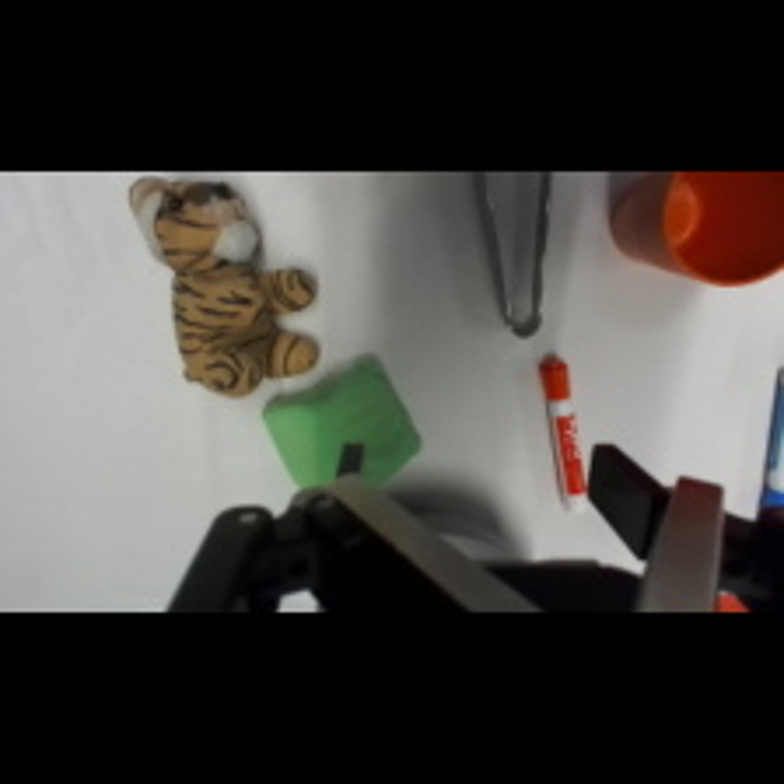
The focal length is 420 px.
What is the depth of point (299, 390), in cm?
32.8
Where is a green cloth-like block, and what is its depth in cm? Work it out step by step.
Position in the image: (313, 428)
Opposite edges: (284, 463), (405, 407)
Apparent size = √((405 - 284)² + (463 - 407)²) = 133 px
Real size ≈ 10.1 cm
Depth = focal length × real size / apparent size = 420 × 10.1 / 133 = 31.9 cm
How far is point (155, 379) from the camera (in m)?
0.329
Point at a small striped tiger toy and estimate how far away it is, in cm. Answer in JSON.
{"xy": [229, 337], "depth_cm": 26.6}
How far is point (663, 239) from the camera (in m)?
0.214
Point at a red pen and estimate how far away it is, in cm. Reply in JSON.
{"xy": [554, 372], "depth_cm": 30.9}
